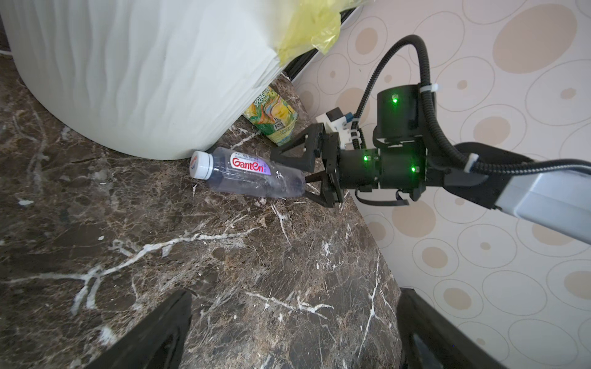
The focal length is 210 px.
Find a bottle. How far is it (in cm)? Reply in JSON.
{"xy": [235, 172], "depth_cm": 26.0}
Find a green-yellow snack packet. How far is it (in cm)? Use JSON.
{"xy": [269, 113], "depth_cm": 41.5}
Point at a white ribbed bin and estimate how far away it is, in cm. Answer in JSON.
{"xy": [148, 73], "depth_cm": 15.3}
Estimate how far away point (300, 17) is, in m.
0.126
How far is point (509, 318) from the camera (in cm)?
48.9
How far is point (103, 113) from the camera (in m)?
0.184
